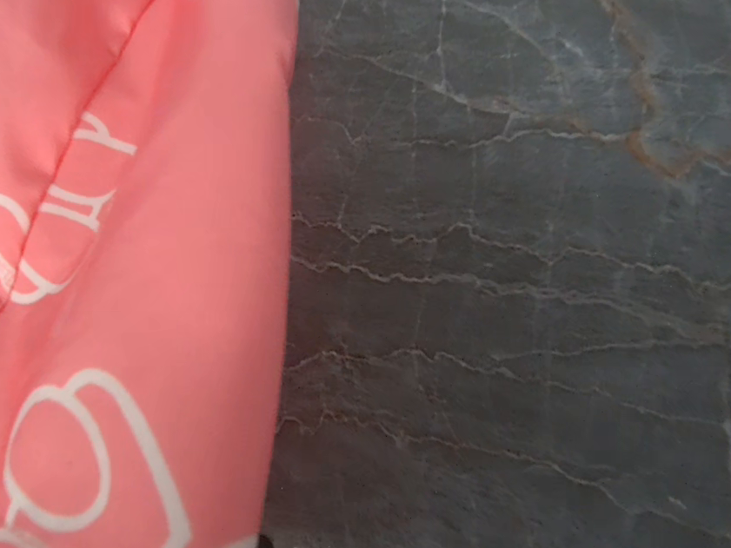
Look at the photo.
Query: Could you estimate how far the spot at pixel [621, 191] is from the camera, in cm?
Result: 15.4 centimetres
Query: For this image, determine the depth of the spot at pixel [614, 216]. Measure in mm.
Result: 153 millimetres
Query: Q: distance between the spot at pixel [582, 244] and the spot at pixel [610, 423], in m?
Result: 0.037 metres
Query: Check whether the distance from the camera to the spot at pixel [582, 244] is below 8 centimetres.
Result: nope
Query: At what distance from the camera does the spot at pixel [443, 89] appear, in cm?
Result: 15.9 centimetres
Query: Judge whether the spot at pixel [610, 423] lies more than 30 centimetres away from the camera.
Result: nope
